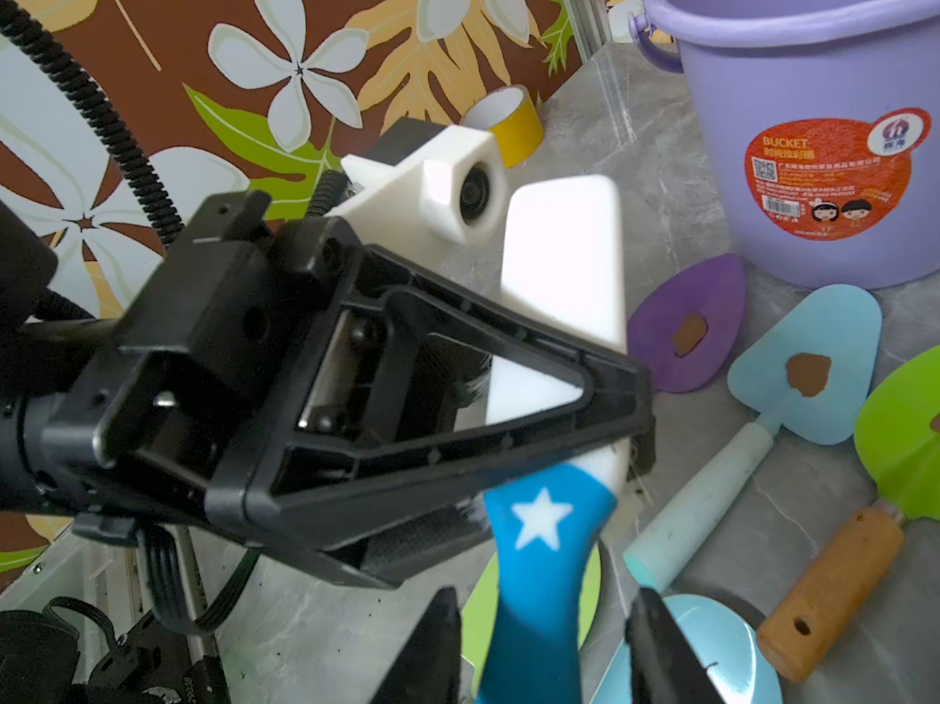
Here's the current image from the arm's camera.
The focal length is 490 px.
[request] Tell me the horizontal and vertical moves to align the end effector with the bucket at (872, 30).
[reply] To point right at the bucket, I need to shift 11.8 centimetres right and 10.1 centimetres up.
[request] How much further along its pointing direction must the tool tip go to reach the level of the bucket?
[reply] The gripper's remaining advance to be level with the bucket is 14.3 centimetres.
